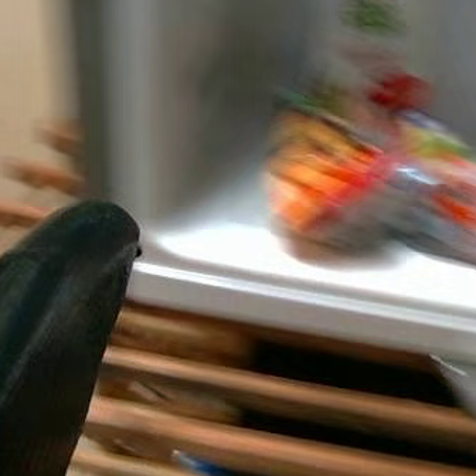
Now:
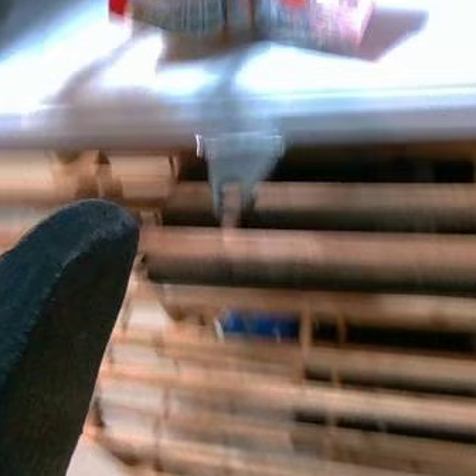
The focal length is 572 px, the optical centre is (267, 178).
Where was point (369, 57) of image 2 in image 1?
out of view
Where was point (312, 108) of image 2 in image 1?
out of view
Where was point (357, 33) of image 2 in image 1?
out of view
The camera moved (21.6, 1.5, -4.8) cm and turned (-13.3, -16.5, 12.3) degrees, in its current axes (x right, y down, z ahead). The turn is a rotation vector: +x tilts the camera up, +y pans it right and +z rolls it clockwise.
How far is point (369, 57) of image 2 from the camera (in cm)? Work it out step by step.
In image 1: out of view, so can't triangulate
Estimated depth ~ 26.5 cm
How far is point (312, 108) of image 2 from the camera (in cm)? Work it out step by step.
In image 1: out of view, so can't triangulate
Estimated depth ~ 26.5 cm
